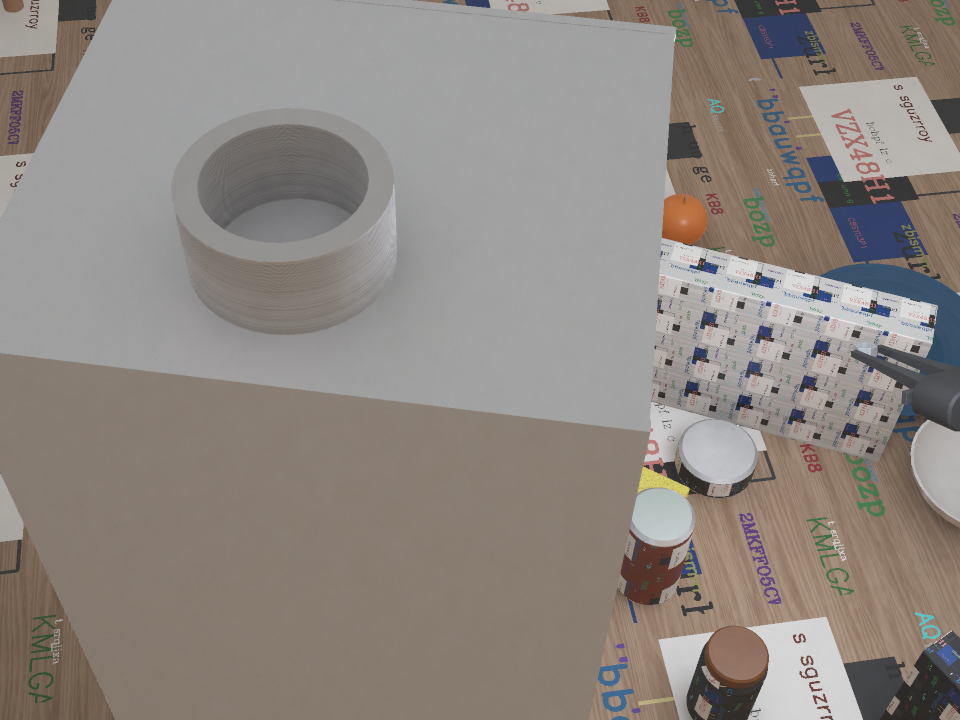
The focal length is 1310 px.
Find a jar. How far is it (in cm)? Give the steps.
Pixel: (728, 675)
Endpoints: (696, 666), (761, 687)
Apparent size = √((761 - 696)² + (687 - 666)²) = 68 px
Real size ≈ 5.9 cm
Depth = focal length × real size / apparent size = 1310 × 5.9 / 68 = 113.7 cm
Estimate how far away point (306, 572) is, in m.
0.70
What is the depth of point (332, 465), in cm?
61.5
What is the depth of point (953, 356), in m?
1.52
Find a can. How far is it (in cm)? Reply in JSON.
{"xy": [656, 546], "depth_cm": 122.7}
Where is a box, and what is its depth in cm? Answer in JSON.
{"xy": [781, 349], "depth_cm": 134.8}
